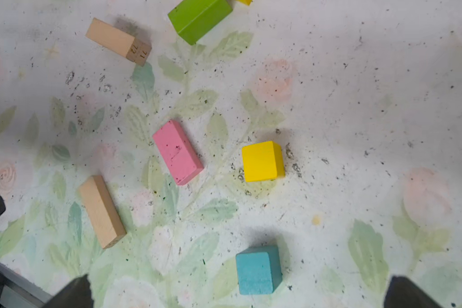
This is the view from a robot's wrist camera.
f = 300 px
Q1. to reach the teal cube near (x=257, y=269) do the jaws go right?
(A) No
(B) Yes
A1. (B)

Q2. Along the gripper's pointing direction, how far is the fingertip plane from the teal cube near (x=257, y=269)?
(A) 4.9 cm
(B) 10.7 cm
A2. (B)

